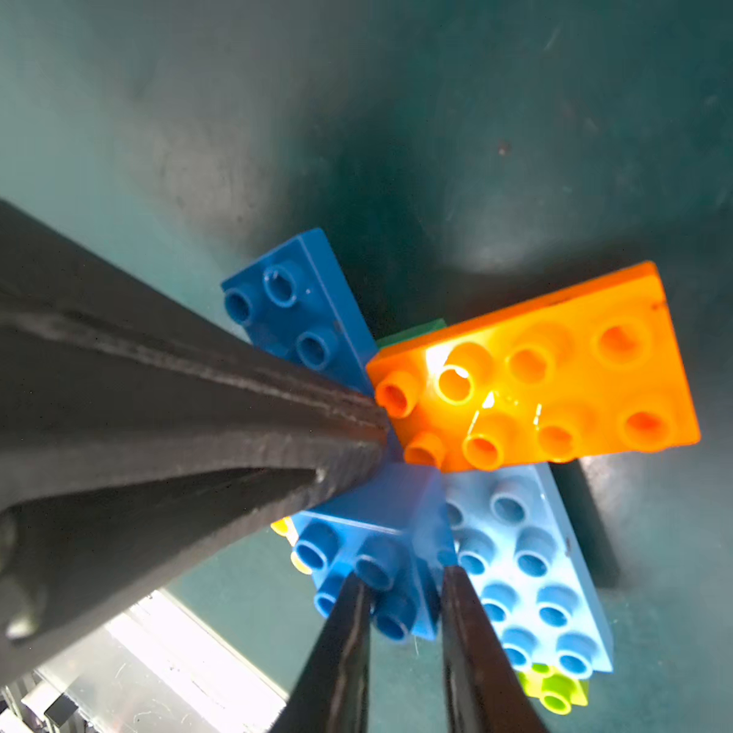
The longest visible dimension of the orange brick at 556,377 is 6cm.
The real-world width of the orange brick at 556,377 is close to 3cm.
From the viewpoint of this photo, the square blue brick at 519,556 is 11cm away.
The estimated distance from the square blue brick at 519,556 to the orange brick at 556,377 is 5cm.
